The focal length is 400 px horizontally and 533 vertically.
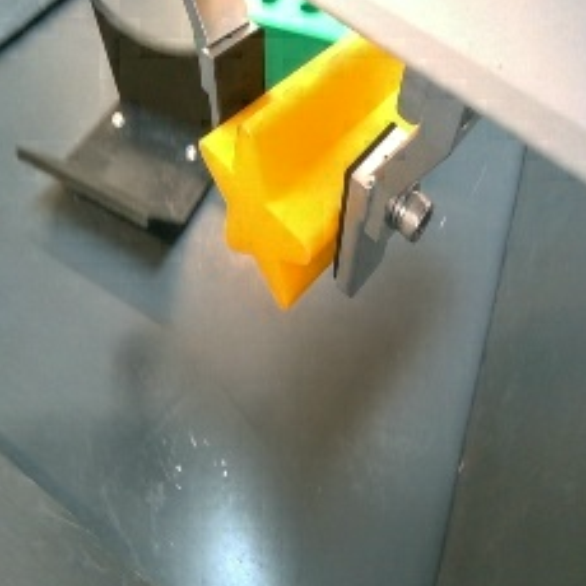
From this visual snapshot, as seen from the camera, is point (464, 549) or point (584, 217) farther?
point (584, 217)

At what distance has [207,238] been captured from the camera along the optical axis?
282 mm

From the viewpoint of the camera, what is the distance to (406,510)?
0.666ft

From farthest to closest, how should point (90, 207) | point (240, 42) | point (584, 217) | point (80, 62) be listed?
point (80, 62) → point (90, 207) → point (584, 217) → point (240, 42)

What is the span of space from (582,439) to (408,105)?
0.14m

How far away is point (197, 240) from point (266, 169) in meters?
0.16

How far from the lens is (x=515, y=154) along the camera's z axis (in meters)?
0.32

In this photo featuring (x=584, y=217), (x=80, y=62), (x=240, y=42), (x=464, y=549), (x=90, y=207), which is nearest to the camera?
(x=240, y=42)

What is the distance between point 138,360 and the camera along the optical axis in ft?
0.79

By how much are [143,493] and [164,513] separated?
1.4 centimetres

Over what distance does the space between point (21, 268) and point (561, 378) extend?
33.1cm

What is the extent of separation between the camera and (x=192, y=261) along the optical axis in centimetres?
27.4

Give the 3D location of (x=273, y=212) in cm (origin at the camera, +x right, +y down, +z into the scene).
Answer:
(-0.6, -2.0, 13.3)

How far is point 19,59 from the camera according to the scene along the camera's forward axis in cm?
39.0

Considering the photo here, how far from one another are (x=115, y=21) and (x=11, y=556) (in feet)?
0.91

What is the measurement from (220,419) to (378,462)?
88mm

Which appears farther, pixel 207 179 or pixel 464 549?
pixel 207 179

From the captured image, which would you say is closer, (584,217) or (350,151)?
(350,151)

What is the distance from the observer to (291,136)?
0.13m

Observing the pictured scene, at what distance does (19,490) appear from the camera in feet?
0.63

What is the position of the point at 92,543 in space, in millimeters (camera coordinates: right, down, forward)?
(-95, 89, 184)

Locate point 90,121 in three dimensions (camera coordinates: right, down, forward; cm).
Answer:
(-18.1, -11.6, 34.4)

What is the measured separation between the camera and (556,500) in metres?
0.17
